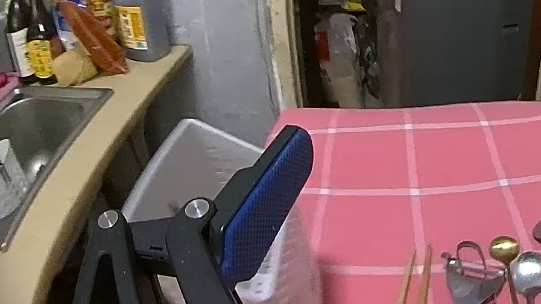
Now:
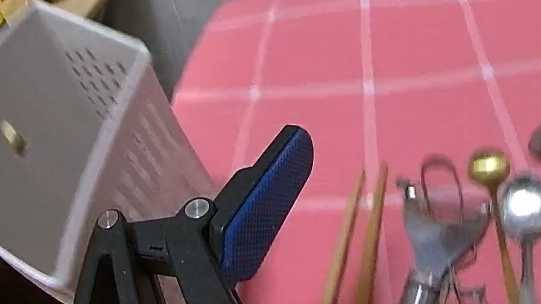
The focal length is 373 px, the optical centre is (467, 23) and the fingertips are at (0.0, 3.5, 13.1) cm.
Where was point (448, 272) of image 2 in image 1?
out of view
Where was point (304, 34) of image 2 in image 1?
[360, 148]
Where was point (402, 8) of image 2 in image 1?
[437, 131]
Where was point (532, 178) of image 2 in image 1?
[535, 254]
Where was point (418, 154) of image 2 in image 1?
[454, 241]
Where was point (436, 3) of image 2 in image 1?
[464, 126]
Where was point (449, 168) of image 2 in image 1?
[476, 247]
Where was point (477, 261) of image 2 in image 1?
out of view
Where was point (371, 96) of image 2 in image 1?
[417, 198]
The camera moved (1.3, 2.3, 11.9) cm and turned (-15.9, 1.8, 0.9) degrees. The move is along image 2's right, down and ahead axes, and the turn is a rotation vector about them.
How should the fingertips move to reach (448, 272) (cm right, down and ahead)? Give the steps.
Same point in image 1: out of view, so can't triangulate
Depth ≈ 17.0 cm
Right of the camera ≈ -1.1 cm
Down from the camera ≈ 13.6 cm
From the fingertips = (right, down, depth) − fingertips = (-1.1, 13.6, 17.0) − (0.0, 3.5, 13.1) = (-1.1, 10.1, 3.9) cm
Between the fingers? no
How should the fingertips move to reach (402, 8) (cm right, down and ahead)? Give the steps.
Same point in image 1: (437, 131)
Lens distortion: small
With the camera's turn undone = (437, 131) rotated by (15.9, -1.8, -0.9) degrees = (427, 25)
Disparity in x = 427 − 402 = 25 px
Pixels from centre = 427 − 467 = -40 px
Depth = (focal length × move right − pixels from centre × move ahead) / disparity = (373 × 1.3 − (-40) × 11.9) / 25 = (484.9 − (-476)) / 25 = 960.9 / 25 = 38.4 cm
Right of the camera = (x − centre x) × depth / focal length = (402 − 467) × 38.4 / 373 = -6.7 cm
Down from the camera = (y − centre y) × depth / focal length = (8 − 23) × 38.4 / 373 = -1.5 cm
From the fingertips = (right, down, depth) − fingertips = (-6.7, -1.5, 38.4) − (0.0, 3.5, 13.1) = (-6.7, -5.0, 25.3) cm
Between the fingers? no
